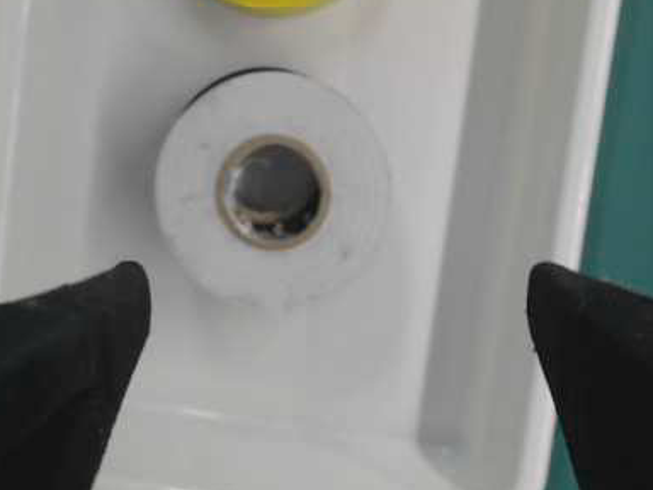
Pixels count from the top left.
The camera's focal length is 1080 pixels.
At what distance from the camera does pixel (145, 60) appear, in mm? Use a full sentence.
Pixel (145, 60) is at a depth of 382 mm.
Work out how far pixel (240, 376) is from the camera's viewpoint. In mm, please. Use a full sentence.
The depth of pixel (240, 376) is 391 mm.
how far away is pixel (237, 111) from the camera in this shot
In mm, please. Use a full sentence.
Relative to the camera, pixel (237, 111) sits at a depth of 343 mm.
Tell me the distance between the camera and pixel (237, 264). In mm, please. Use a full sentence.
The distance from the camera to pixel (237, 264) is 348 mm.
Pixel (184, 455) is how far from the camera, in mm? Use a full sentence.
Measured from the camera, pixel (184, 455) is 375 mm away.
How far does the camera sit from pixel (420, 84), in mm? Use a full sentence.
Pixel (420, 84) lies at roughly 376 mm from the camera.
In this picture, how far from the camera is pixel (90, 21), in mm? Use a full sentence.
The estimated depth of pixel (90, 21) from the camera is 382 mm.
